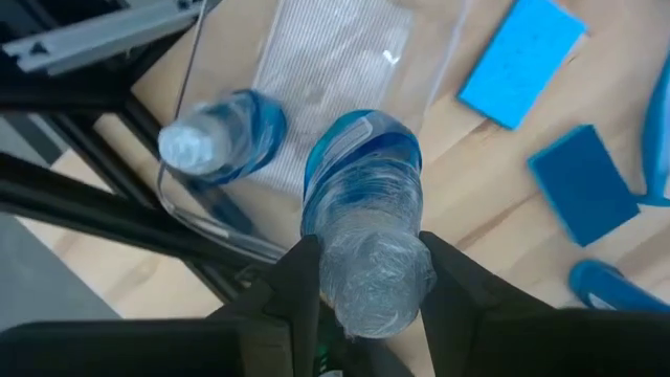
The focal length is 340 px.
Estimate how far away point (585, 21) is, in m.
0.30
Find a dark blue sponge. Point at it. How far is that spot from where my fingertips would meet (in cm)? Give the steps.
Where the fingertips would meet: at (364, 248), depth ≈ 10.9 cm
Dark blue sponge: at (582, 184), depth ≈ 32.1 cm
Ahead = object depth - fingertip depth = 32.1 - 10.9 = 21.2 cm
Right of the fingertips ≈ 22.9 cm
Down from the fingertips ≈ -2.4 cm
Distance = sqrt(ahead^2 + right^2 + down^2) = sqrt(21.2^2 + 22.9^2 + (-2.4)^2) = 31.3 cm
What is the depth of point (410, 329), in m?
0.37
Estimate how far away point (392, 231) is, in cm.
8.6
